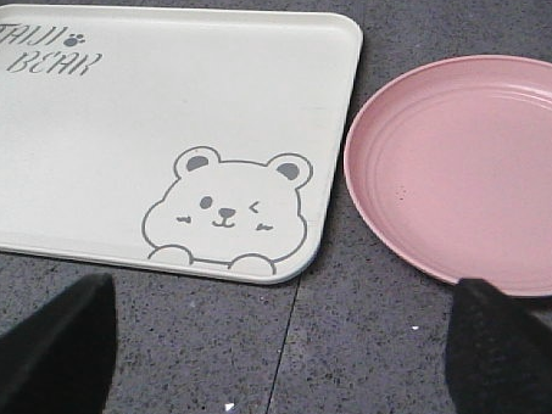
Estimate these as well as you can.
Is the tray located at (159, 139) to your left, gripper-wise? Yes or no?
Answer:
Yes
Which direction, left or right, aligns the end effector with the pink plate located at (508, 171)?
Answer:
Right
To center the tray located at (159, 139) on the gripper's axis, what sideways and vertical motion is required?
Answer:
95 millimetres to the left, then 73 millimetres down
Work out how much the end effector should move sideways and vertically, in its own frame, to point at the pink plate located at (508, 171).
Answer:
151 millimetres to the right, then 75 millimetres down
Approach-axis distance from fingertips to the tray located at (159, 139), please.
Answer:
Approximately 342 millimetres
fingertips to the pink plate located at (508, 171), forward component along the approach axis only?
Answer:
Approximately 277 millimetres
